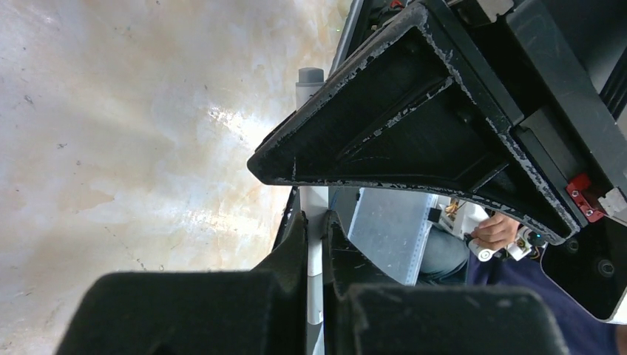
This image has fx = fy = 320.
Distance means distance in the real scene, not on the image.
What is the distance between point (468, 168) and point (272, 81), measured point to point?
14.2 centimeters
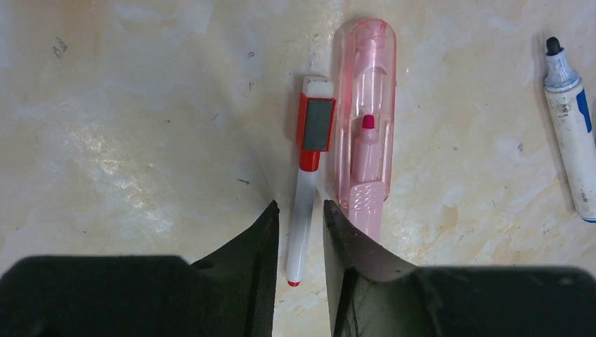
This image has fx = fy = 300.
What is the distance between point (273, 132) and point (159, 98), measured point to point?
4.8 centimeters
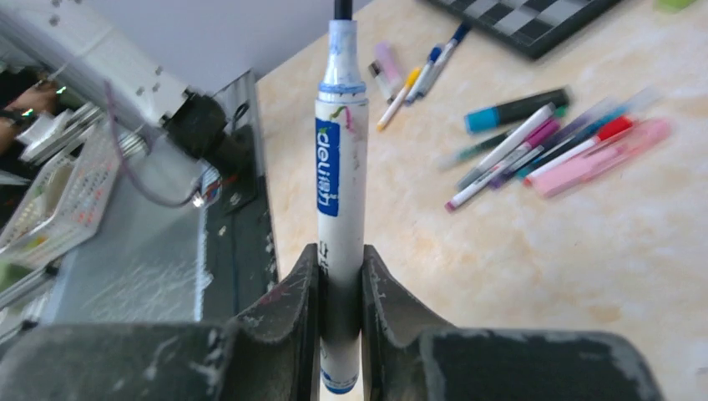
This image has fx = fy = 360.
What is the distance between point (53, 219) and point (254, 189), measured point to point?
43.0 centimeters
